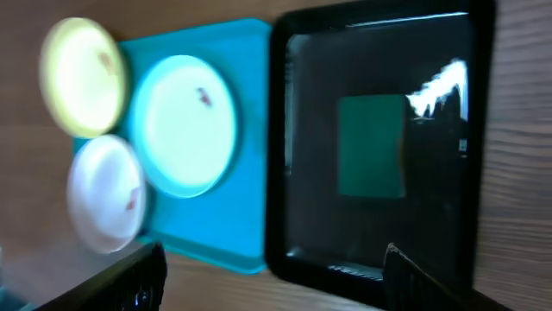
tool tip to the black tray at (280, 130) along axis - 22.2 centimeters
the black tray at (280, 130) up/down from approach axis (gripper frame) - 3.3 centimeters down
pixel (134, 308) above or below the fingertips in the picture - below
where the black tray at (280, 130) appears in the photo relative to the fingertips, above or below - above
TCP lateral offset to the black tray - 0.6 centimeters to the right
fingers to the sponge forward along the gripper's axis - 16.3 centimeters
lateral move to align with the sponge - 8.8 centimeters to the right
